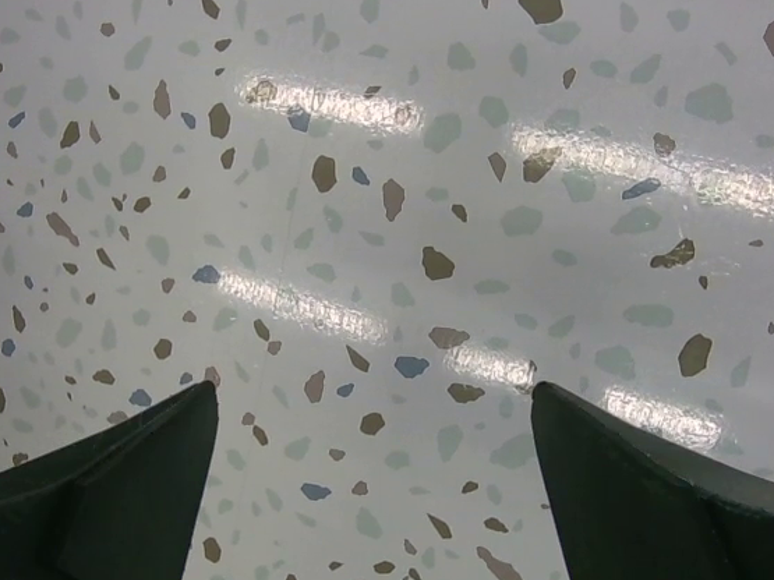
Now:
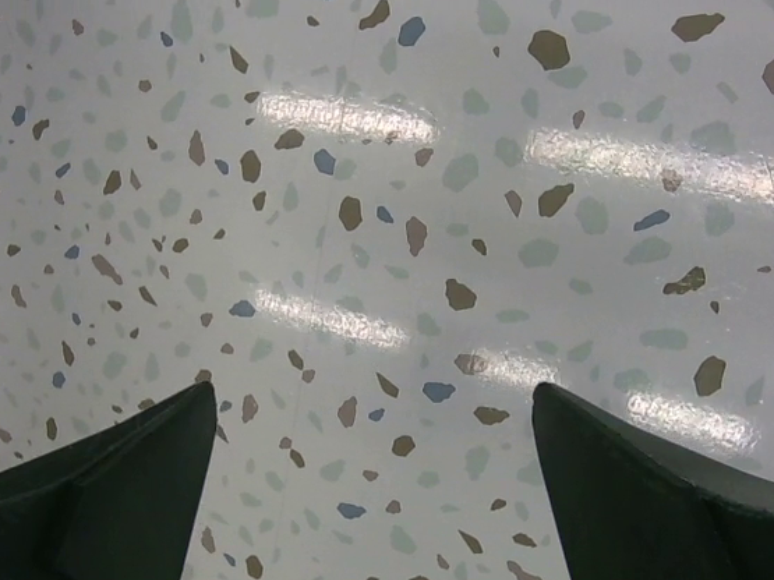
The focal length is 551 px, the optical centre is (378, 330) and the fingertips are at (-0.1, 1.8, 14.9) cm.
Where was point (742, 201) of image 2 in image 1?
[736, 170]
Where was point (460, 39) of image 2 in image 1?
out of view
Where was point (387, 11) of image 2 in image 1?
out of view
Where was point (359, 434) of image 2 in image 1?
[326, 411]
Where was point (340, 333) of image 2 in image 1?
[310, 303]
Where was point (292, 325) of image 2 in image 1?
[258, 293]
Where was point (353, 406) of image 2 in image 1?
[321, 380]
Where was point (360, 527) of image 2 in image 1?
[324, 509]
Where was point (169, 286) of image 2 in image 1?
[129, 248]
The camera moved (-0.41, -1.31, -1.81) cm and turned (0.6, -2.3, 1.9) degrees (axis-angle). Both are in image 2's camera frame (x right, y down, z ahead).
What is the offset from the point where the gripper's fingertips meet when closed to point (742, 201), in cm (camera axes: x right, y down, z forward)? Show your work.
Match in image 1: (736, 170)
Lens distortion: small
Corrected for the turn = (736, 170) rotated by (-0.6, 2.3, -1.9) degrees = (761, 160)
Parallax in y = 160 - 201 = -41 px
Pixels from centre = 160 - 330 = -170 px
Depth = (focal length * move down - pixels from centre * move ahead) / parallax = (551 * (-1.31) - (-170) * (-1.81)) / (-41) = (-721.81 - 307.7) / (-41) = -1029.51 / (-41) = 25.1 cm
Right of the camera: about 16.9 cm
Down from the camera: about -6.0 cm
Offset = (right, down, depth) - fingertips = (16.9, -6.0, 25.1) - (-0.1, 1.8, 14.9) = (17.0, -7.8, 10.2) cm
Between the fingers? no
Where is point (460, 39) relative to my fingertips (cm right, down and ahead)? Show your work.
Match in image 1: out of view, so can't triangulate
Depth by eye: about 27.4 cm
Right of the camera: about 4.2 cm
Down from the camera: about -14.6 cm
Offset = (right, down, depth) - fingertips = (4.2, -14.6, 27.4) - (-0.1, 1.8, 14.9) = (4.3, -16.4, 12.5) cm
Between the fingers? no
